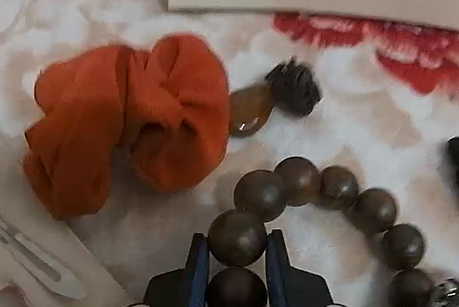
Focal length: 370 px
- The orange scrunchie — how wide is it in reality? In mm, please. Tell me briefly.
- About 50 millimeters, judging by the image.
